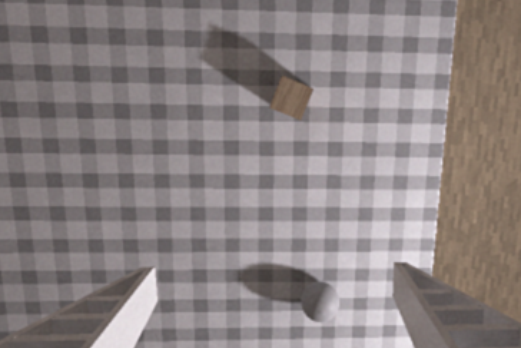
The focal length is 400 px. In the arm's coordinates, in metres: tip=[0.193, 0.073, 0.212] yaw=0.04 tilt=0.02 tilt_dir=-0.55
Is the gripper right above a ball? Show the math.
Ball: pixel (319, 301)
Spot straight below the gripper: (279, 122)
Error right in the image ≈ 0.039 m
Error up in the image ≈ -0.175 m
Image right, in the arm's axes = (cos(yaw), sin(yaw)) = (cos(0.04), sin(0.04)) = (0.999, 0.040)
Image up, in the arm's axes = (-sin(yaw), cos(yaw)) = (-0.040, 0.999)
Move = error right × image right + error up × image up = 0.039 × (0.999, 0.040) + (-0.175) × (-0.040, 0.999) = (0.046, -0.173) m
New position = tip + move = (0.193, 0.073) + (0.046, -0.173) = (0.239, -0.100) m
Distance to move = √(0.046² + (-0.173)²) = 0.179 m
Lined up (within 0.02 m)? 0.179 ≥ 0.02, so no
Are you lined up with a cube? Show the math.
Cube: pixel (291, 98)
Spot straight below the gripper: (279, 122)
Error right in the image ≈ 0.012 m
Error up in the image ≈ 0.027 m
Image right, in the arm's axes = (cos(yaw), sin(yaw)) = (cos(0.04), sin(0.04)) = (0.999, 0.040)
Image up, in the arm's axes = (-sin(yaw), cos(yaw)) = (-0.040, 0.999)
Move = error right × image right + error up × image up = 0.012 × (0.999, 0.040) + 0.027 × (-0.040, 0.999) = (0.011, 0.027) m
New position = tip + move = (0.193, 0.073) + (0.011, 0.027) = (0.204, 0.100) m
Distance to move = √(0.011² + 0.027²) = 0.029 m
Lined up (within 0.02 m)? 0.029 ≥ 0.02, so no
